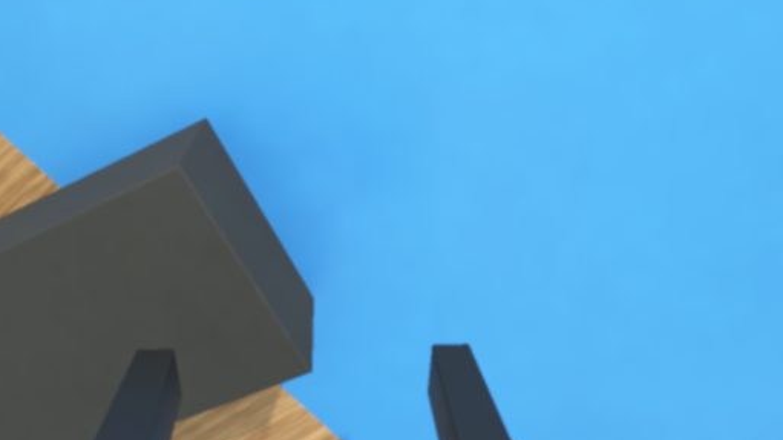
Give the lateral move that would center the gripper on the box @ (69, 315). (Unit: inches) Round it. Estimate: 3 in to the left.
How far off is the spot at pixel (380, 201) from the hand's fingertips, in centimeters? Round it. approx 7 cm
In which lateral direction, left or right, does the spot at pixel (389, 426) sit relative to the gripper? I'd say right.
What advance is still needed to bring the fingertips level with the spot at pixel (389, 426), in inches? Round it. Roughly 2 in ahead of the tips.
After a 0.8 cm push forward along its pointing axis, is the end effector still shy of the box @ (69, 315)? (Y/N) Y
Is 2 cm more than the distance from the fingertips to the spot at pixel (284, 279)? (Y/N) N
